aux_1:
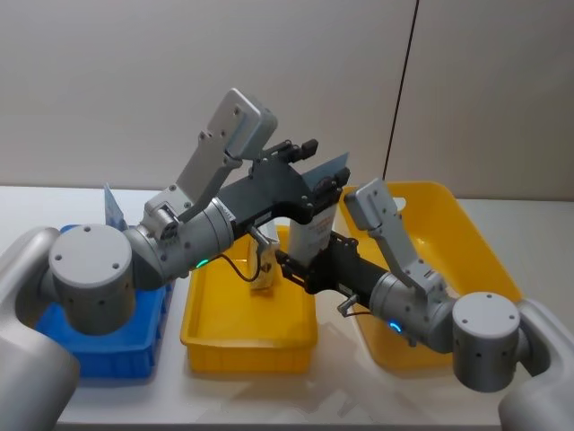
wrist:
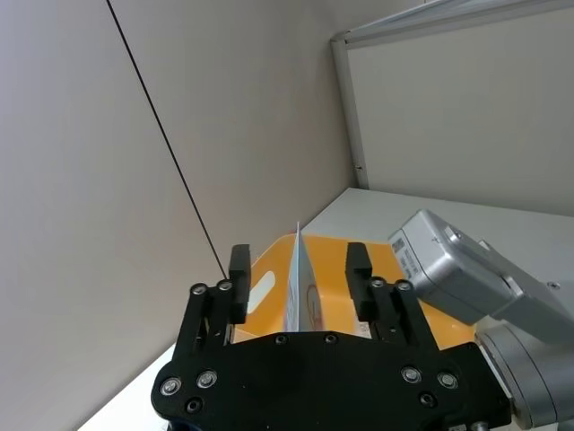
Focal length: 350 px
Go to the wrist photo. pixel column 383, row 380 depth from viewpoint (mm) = 102
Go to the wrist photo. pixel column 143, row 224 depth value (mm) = 510
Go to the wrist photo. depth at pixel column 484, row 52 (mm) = 576
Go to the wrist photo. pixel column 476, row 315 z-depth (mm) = 154
